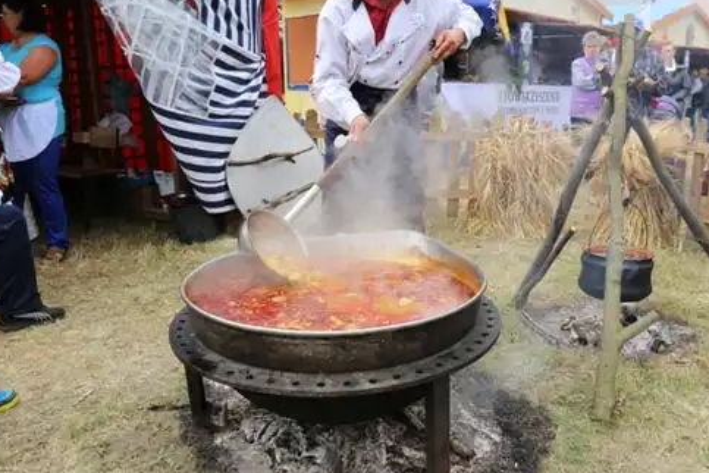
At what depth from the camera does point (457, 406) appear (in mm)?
3077

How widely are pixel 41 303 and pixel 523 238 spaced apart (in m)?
4.26

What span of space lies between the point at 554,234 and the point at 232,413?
2.07m

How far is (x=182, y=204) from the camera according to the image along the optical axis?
6.15 m

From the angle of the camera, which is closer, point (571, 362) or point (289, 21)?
point (571, 362)

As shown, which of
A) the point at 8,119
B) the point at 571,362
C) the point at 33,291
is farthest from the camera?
the point at 8,119

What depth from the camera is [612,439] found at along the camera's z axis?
2.85m

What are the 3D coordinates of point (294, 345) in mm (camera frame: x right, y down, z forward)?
(-185, 338, 2046)

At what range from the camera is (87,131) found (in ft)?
23.7

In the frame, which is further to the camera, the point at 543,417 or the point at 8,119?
the point at 8,119

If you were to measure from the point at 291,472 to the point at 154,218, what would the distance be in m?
4.88

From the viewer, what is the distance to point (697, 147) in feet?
19.2

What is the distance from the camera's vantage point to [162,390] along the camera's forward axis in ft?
11.3

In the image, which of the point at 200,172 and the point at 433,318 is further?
the point at 200,172

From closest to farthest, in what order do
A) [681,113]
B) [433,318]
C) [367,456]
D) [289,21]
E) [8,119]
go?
1. [433,318]
2. [367,456]
3. [8,119]
4. [681,113]
5. [289,21]

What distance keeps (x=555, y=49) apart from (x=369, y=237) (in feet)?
41.5

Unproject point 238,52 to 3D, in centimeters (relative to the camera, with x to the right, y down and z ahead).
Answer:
(-104, -165, 584)

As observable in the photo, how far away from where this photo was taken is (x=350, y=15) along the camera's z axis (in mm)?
3395

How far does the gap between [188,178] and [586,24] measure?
36.8 feet

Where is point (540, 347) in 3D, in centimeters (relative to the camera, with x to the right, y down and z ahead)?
(110, 65, 381)

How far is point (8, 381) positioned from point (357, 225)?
6.68 ft

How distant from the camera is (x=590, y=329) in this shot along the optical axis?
394cm

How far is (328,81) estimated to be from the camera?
3.41 metres
